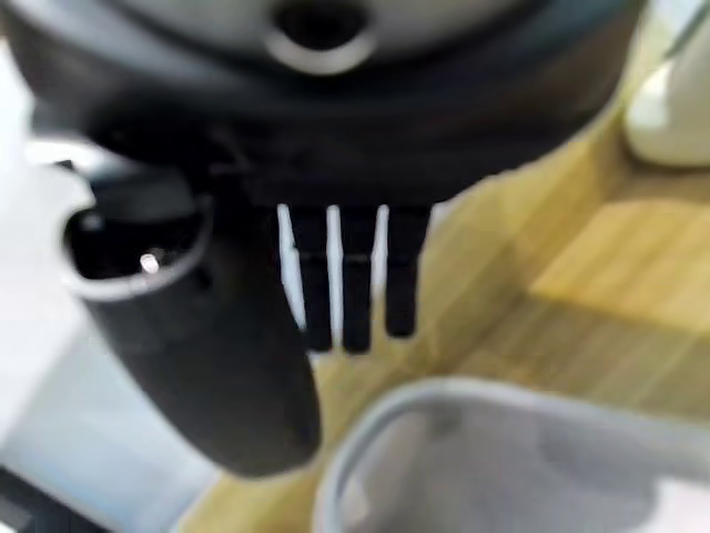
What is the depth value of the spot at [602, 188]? Approx. 0.191 metres
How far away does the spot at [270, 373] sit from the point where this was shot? Approx. 0.072 metres
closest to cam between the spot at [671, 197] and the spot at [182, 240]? The spot at [182, 240]
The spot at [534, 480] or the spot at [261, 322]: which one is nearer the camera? The spot at [261, 322]
